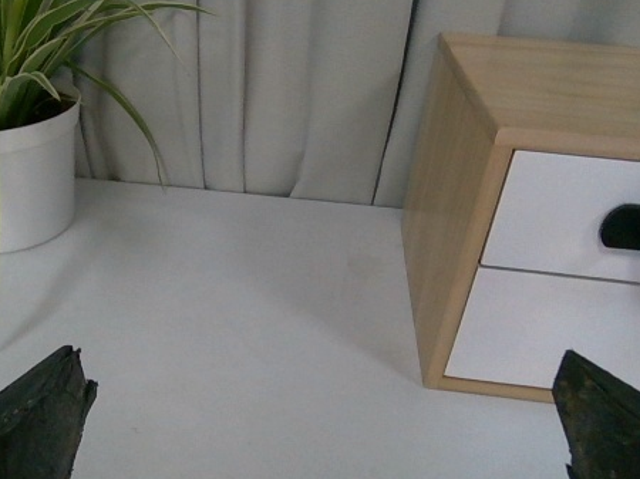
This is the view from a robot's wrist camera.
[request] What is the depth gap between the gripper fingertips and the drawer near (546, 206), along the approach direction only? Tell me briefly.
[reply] It's 231 mm.
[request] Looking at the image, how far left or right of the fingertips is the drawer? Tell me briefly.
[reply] Approximately 161 mm right.
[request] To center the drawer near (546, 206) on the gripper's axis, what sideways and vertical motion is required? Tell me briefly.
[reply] Move 161 mm right and 74 mm down.
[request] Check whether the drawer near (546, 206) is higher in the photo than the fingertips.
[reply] Yes.
